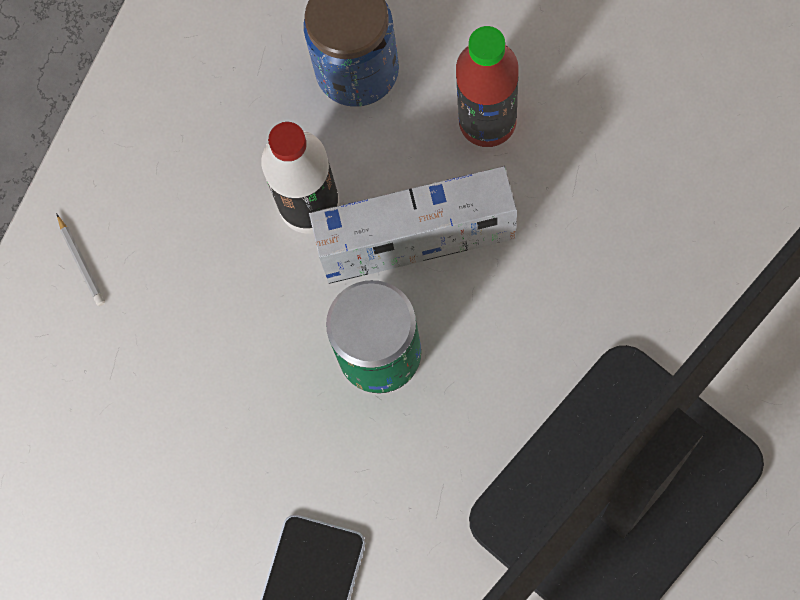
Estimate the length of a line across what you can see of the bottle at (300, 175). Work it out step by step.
Physical size ≈ 5.3 cm
Edge pixels: (270, 187), (329, 164)
Apparent size = √((329 - 270)² + (187 - 164)²) = 63 px
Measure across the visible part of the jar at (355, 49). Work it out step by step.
Physical size ≈ 7.6 cm
Edge pixels: (310, 56), (395, 44)
Apparent size = √((395 - 310)² + (56 - 44)²) = 86 px
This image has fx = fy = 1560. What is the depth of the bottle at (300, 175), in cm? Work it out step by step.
Depth = focal length × physical size / apparent size = 1560 × 5.3 / 63 = 131.2 cm
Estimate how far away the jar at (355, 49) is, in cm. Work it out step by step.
Depth = focal length × physical size / apparent size = 1560 × 7.6 / 86 = 137.9 cm
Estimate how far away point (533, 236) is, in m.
1.404
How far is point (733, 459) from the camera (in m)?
1.330
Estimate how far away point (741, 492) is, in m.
1.322
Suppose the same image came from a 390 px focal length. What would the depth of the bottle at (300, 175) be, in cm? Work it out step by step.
Depth = focal length × physical size / apparent size = 390 × 5.3 / 63 = 32.8 cm
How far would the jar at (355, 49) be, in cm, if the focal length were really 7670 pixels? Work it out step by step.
Depth = focal length × physical size / apparent size = 7670 × 7.6 / 86 = 677.8 cm
